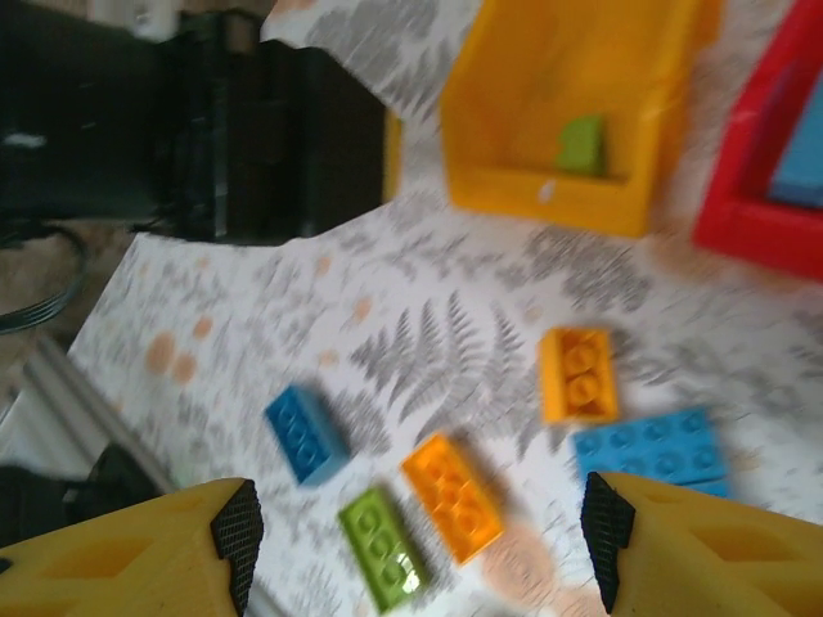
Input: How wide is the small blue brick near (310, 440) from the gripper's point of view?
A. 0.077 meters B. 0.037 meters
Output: B.
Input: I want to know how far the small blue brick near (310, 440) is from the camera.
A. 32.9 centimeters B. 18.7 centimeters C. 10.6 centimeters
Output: A.
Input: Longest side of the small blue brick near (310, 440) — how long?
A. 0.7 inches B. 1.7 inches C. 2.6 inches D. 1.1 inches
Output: C.
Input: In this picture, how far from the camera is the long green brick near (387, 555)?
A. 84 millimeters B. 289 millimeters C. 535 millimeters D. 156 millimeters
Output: B.
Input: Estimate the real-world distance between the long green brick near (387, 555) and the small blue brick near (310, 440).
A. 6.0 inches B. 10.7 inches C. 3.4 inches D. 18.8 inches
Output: C.
